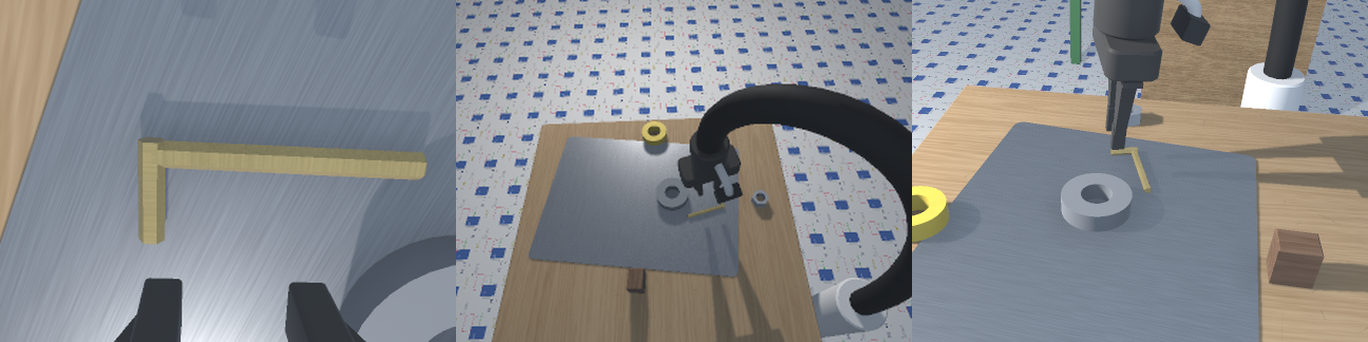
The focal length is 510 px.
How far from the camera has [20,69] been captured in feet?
0.494

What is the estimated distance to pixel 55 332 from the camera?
17.4 cm

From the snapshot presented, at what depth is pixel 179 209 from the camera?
0.161 metres

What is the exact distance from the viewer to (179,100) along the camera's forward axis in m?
0.151

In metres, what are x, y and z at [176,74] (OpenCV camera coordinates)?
(-0.015, -0.028, 0.149)

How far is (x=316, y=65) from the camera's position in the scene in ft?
0.486

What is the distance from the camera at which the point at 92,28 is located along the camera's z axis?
146mm

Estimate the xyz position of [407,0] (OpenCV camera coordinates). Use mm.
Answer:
(48, -46, 143)

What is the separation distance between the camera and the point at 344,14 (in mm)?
144

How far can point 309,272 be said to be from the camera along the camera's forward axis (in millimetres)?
166

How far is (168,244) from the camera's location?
0.164 meters
